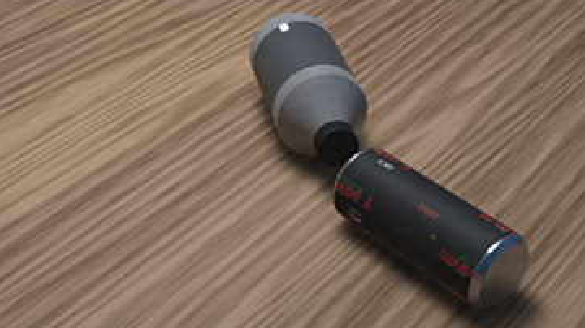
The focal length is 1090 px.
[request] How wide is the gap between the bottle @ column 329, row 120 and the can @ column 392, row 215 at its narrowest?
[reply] ~2.3 centimetres
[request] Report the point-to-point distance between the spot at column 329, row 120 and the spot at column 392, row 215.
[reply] ~10.9 centimetres
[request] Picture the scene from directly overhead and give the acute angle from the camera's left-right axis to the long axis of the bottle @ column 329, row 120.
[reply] ~77°
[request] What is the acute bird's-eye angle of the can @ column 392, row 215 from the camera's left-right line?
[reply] ~50°
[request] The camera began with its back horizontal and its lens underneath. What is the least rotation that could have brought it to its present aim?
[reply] ~57°
